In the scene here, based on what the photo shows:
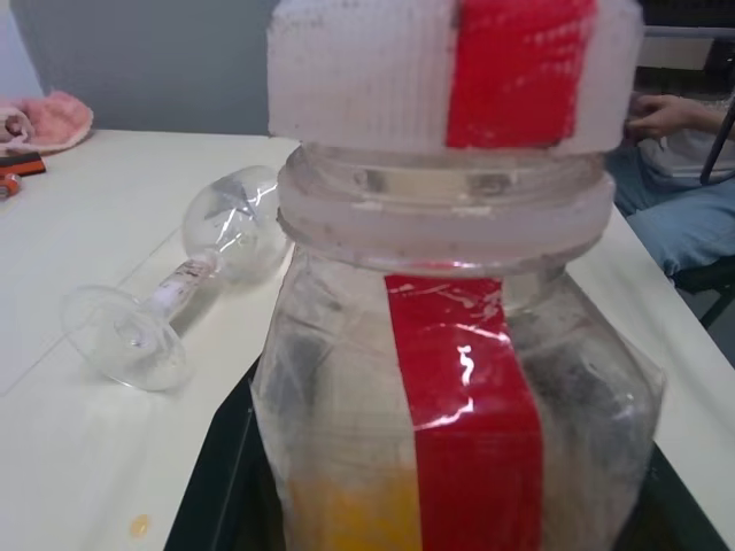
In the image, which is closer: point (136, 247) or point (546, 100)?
point (546, 100)

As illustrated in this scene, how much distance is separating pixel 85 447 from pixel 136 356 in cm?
5.9

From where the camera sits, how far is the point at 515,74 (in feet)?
0.195

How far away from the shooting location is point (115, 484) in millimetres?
207

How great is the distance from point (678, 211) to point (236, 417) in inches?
42.94

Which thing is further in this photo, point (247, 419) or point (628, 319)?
point (628, 319)

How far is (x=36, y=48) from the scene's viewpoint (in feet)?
2.481

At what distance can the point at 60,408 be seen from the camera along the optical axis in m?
0.244

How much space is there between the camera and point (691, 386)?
10.05 inches

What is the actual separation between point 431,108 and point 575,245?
0.102 feet

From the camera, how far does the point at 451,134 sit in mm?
63

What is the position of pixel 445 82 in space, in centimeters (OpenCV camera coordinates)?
(1.0, -2.6, 6.0)

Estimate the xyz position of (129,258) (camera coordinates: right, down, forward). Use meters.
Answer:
(-0.202, -0.015, 0.379)

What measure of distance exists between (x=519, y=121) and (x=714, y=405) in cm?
26.3

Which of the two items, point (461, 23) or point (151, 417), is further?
point (151, 417)

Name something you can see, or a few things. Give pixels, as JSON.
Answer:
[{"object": "wine glass", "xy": [172, 297]}]

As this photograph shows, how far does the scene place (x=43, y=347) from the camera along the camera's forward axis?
28.6cm

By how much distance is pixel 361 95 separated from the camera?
2.49 inches
